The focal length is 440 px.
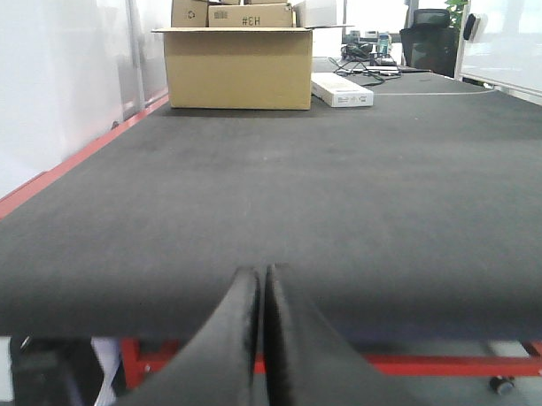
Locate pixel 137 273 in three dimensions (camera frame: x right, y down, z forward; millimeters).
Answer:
(-150, 80, 500)

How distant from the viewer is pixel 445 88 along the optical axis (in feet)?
6.015

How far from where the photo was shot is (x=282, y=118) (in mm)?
1262

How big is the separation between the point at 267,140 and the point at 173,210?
435 millimetres

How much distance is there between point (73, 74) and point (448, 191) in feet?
2.690

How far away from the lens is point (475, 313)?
47.4 cm

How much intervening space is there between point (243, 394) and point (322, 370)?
0.046ft

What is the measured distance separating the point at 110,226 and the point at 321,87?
1.127 metres

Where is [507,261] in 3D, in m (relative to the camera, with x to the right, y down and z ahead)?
(0.272, 0.067, 0.517)

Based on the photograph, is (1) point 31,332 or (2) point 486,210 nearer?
(1) point 31,332

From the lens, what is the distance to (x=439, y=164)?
2.782 feet

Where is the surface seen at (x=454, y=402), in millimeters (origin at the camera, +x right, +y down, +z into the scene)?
(511, 556, 1260)

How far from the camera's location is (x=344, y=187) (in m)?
0.729

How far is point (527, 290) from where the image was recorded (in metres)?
0.483

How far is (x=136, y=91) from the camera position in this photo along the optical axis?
1413mm

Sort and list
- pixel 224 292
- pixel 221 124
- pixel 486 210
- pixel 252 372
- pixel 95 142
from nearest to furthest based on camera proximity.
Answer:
1. pixel 252 372
2. pixel 224 292
3. pixel 486 210
4. pixel 95 142
5. pixel 221 124

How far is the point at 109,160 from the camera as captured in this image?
87.3cm

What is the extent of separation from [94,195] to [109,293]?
270 mm

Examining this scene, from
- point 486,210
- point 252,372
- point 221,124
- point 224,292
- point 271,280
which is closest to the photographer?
point 252,372

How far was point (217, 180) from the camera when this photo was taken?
2.506 ft

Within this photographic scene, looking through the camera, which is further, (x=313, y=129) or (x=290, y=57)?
(x=290, y=57)

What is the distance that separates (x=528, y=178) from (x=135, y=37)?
119.6 centimetres

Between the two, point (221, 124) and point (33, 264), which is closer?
point (33, 264)
